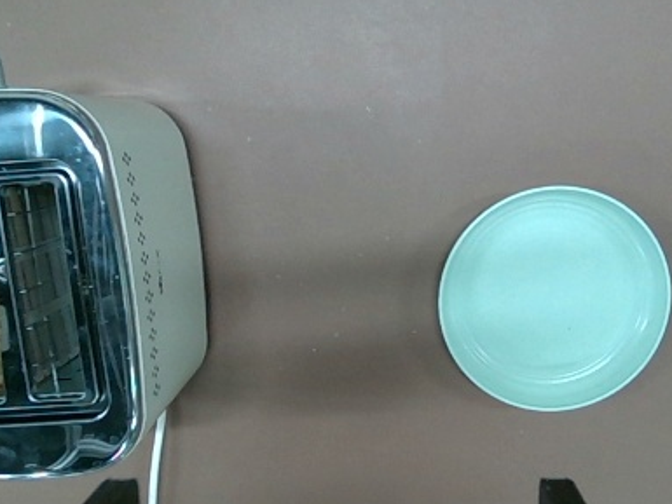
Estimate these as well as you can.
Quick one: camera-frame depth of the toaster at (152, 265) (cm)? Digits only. 47.4
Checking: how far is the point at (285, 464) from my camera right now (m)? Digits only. 0.637
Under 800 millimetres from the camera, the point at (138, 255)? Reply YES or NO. YES
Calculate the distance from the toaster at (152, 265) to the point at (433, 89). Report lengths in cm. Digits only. 27.1
